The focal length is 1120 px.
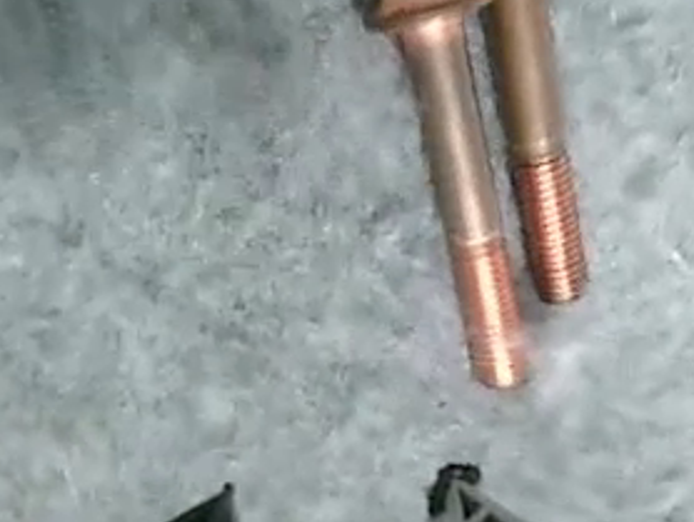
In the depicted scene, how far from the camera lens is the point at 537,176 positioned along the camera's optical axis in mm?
196

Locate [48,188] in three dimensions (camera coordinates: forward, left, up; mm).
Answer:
(166, 44, 11)

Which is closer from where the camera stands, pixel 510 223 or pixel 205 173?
pixel 205 173

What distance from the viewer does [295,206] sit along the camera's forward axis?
0.184 meters

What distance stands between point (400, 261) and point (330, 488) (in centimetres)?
4.1

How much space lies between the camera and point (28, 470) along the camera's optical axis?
0.170 m

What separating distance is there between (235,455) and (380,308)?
0.035m

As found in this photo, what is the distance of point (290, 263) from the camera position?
185 millimetres

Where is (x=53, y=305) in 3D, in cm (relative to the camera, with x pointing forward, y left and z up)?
(16.9, 4.4, -0.7)

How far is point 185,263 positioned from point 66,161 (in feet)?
0.080

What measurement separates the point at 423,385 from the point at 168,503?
50 millimetres

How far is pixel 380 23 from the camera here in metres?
0.179

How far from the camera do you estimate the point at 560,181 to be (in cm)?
19.8

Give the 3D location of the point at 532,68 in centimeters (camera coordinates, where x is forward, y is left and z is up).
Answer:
(19.1, -3.1, 3.2)

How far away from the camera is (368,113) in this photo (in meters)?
0.188

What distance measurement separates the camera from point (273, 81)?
0.592ft

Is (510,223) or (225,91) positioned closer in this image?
(225,91)

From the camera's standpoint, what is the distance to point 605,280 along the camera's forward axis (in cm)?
21.4

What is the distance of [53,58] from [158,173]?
0.89 inches
